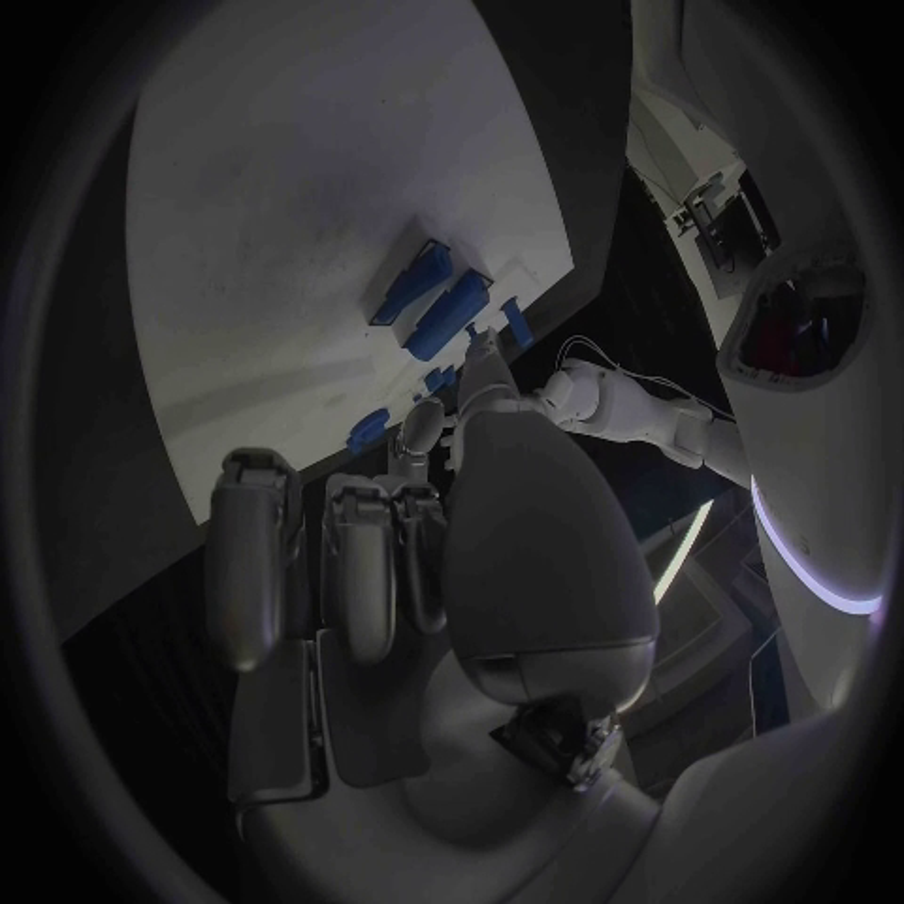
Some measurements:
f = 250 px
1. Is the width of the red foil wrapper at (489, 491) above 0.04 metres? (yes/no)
red foil wrapper not found
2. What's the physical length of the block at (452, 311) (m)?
0.066
